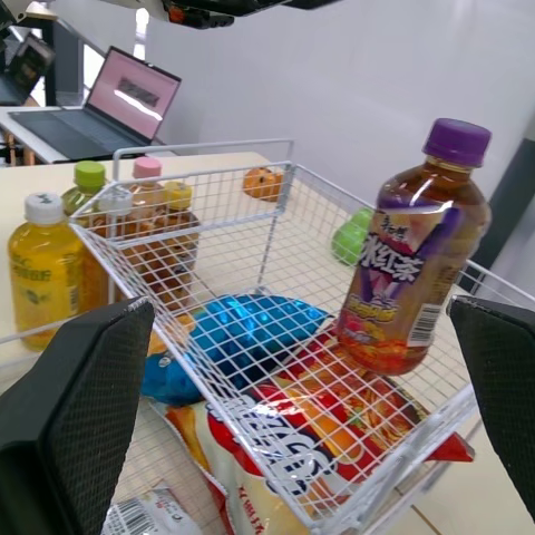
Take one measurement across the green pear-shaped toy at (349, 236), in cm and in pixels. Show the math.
Actual span ≈ 7.9 cm
Opposite edges: (342, 261), (357, 212)
Span in pixels = √((357 - 342)² + (261 - 212)²) = 51 px
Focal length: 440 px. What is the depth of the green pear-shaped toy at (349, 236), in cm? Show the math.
Distance from the camera = focal length · actual span / span in pixels = 440 · 7.9 / 51 = 68.2 cm
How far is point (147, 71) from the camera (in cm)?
119.9
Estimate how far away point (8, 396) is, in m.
0.061
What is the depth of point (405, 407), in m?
0.321
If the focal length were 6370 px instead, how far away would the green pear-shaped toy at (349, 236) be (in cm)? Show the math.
Distance from the camera = focal length · actual span / span in pixels = 6370 · 7.9 / 51 = 986.7 cm
